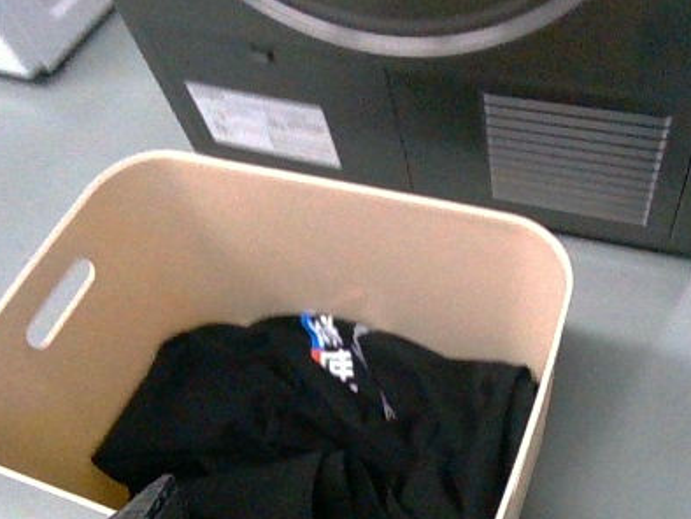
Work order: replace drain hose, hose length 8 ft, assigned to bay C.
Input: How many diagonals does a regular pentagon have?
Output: A regular pentagon has five diagonals.
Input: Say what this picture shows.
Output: A tan bin holding black fabric sits on a grey floor in front of a dark front-loading machine.
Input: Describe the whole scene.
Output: An open tan bin with rounded corners and a cut-out handle stands on a light grey floor, with crumpled black cloth inside it. Behind it is a dark machine with part of a round, silver-rimmed door, a white label and a slatted panel. A pale grey object is partly visible in the top left corner.
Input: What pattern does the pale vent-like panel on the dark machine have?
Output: It has a row of straight, parallel horizontal slats or lines.
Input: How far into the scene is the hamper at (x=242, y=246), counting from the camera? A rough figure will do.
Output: 57 centimeters.
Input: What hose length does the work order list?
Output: 8 ft
